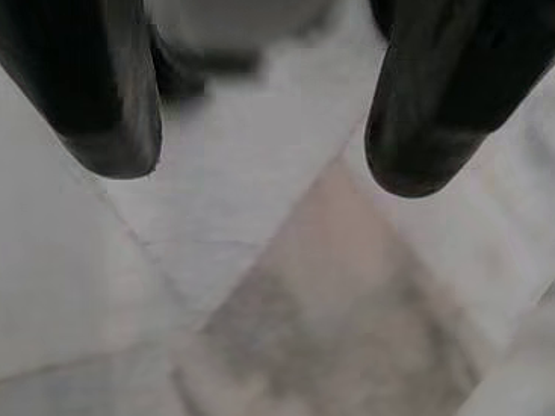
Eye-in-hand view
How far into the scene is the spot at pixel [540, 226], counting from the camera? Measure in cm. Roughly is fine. 74 centimetres
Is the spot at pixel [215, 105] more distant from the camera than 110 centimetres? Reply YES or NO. NO
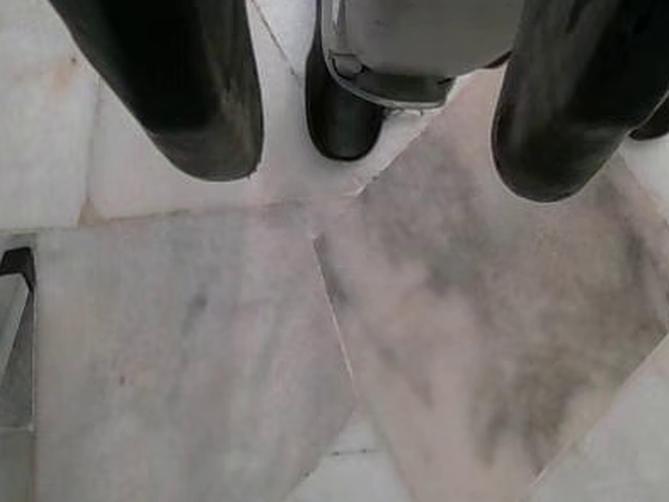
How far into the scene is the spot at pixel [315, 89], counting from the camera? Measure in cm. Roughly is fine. 60 centimetres
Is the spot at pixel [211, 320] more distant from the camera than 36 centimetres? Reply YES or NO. YES
